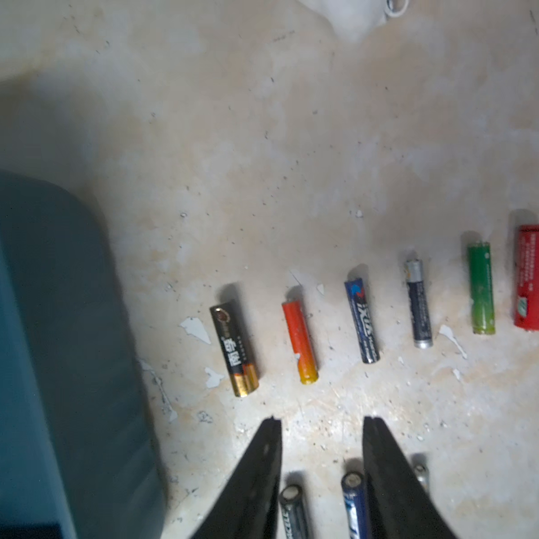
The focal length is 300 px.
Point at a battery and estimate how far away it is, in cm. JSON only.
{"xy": [358, 302], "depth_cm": 15.7}
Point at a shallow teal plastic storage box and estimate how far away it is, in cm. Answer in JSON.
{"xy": [10, 435], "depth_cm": 19.5}
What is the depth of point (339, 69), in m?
0.160
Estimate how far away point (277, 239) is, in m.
0.170
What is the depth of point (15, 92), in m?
0.184
